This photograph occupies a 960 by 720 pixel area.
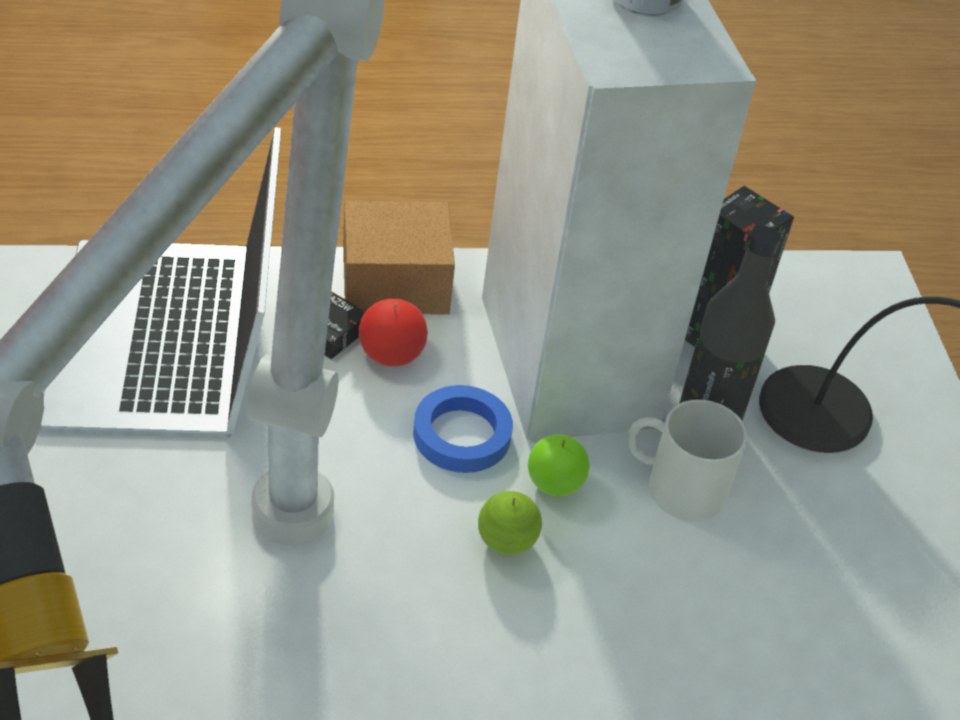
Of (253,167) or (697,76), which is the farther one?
(253,167)

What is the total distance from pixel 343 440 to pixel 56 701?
0.431 m

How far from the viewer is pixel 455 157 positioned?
3.128m

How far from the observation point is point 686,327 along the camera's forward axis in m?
1.579

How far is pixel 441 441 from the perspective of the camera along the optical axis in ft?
5.307

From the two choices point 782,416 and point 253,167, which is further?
point 253,167

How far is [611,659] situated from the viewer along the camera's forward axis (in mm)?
1466

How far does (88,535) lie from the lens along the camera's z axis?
4.959ft

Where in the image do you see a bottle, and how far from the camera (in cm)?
(735, 331), 154.3 cm

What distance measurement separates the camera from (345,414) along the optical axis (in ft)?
5.461

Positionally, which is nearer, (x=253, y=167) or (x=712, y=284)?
(x=712, y=284)

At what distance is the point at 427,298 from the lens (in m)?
1.774

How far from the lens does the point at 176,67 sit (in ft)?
10.702

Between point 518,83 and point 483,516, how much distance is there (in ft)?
1.534

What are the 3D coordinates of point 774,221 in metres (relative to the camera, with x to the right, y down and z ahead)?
(0.340, -0.160, 1.661)

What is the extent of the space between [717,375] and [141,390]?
2.136 ft

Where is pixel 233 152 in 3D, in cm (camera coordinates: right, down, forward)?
(-20.0, -16.8, 116.6)

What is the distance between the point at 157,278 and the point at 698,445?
69.0 centimetres
